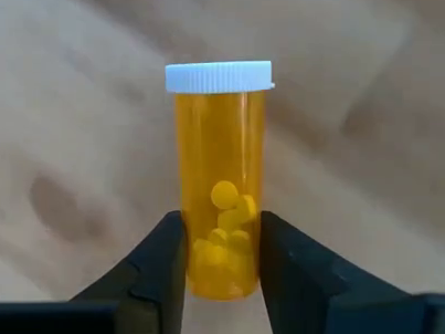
Pixel [410, 19] lies at a distance from the orange pill bottle at pixel [221, 188] of about 70 millimetres.
The range from the camera to the orange pill bottle at pixel [221, 188] is 91 millimetres.
The distance between the lens and pixel [357, 233] is 113 millimetres.
The distance of pixel [81, 190] from pixel [242, 199] is about 63 millimetres.
